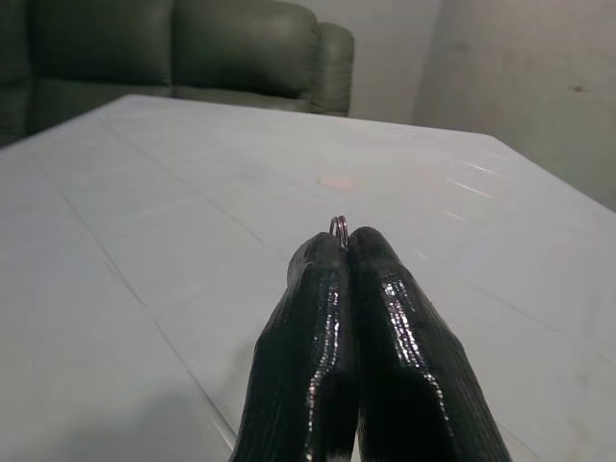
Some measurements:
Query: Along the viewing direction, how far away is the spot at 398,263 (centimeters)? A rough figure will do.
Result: That's 8 cm.
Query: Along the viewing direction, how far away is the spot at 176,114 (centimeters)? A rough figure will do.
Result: It's about 84 cm away.
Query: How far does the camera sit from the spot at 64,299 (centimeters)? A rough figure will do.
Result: Somewhere near 25 cm.
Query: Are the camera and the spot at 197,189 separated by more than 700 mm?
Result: No.
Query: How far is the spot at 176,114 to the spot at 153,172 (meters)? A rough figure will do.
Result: The distance is about 0.45 m.
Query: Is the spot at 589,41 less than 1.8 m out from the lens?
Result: Yes.
